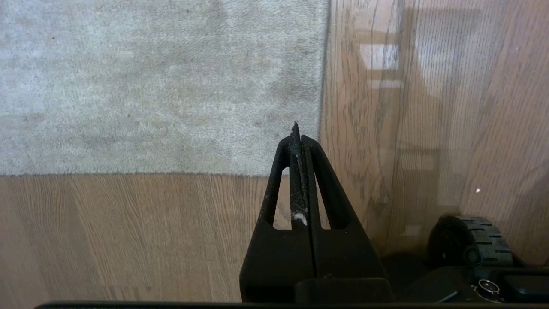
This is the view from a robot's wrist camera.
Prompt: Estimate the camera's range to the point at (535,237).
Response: Roughly 0.56 m

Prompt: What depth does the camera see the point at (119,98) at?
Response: Roughly 0.48 m

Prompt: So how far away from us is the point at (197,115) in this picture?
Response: Roughly 0.48 m

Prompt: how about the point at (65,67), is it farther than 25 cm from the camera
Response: Yes

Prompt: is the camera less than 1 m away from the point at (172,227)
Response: Yes

